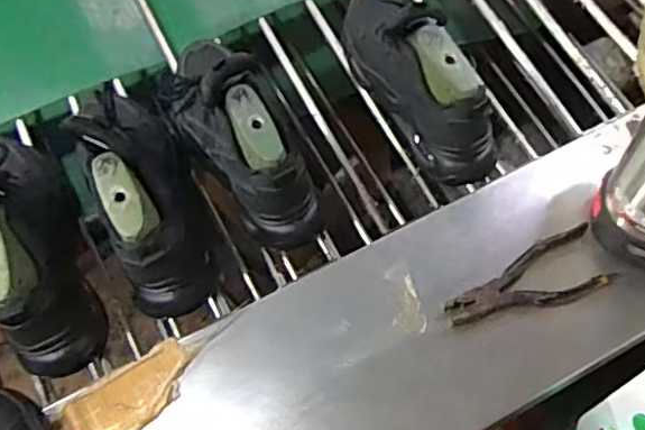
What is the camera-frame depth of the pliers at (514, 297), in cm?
69.3
